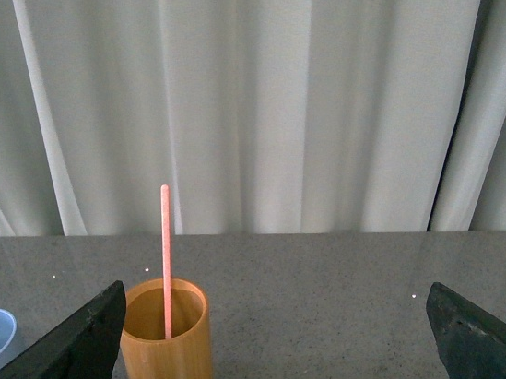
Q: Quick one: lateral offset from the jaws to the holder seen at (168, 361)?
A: left by 6.6 cm
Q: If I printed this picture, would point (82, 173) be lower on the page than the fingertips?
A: no
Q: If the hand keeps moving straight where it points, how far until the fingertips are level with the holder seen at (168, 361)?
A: 11.8 cm
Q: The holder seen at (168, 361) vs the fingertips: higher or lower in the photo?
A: lower
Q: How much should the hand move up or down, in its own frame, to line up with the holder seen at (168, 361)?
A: down by 18.4 cm
